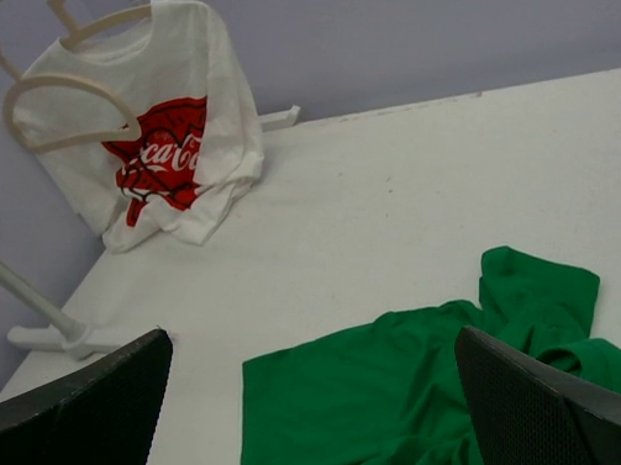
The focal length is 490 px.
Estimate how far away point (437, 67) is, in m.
0.778
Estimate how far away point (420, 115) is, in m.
0.771
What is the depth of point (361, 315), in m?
0.563
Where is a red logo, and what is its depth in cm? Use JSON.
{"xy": [158, 163], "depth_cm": 88.6}
